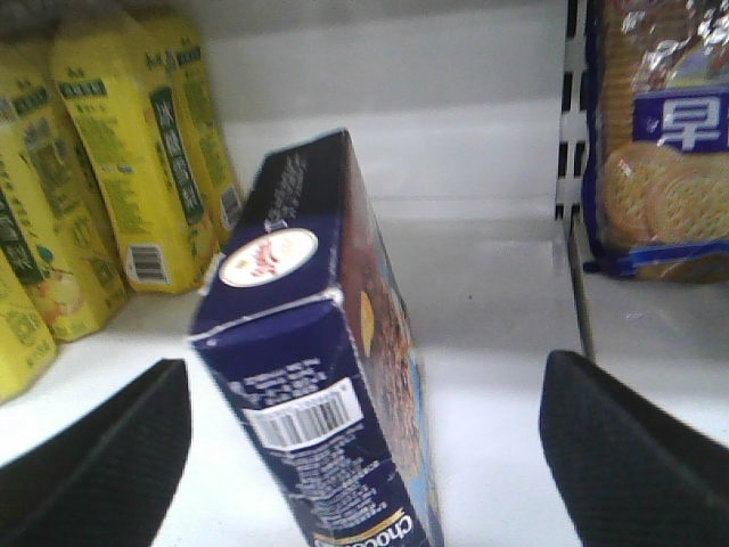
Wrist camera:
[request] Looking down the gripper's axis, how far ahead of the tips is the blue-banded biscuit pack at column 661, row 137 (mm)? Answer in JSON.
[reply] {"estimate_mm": 207}
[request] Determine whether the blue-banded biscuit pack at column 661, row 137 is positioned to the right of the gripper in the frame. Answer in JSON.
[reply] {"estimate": true}
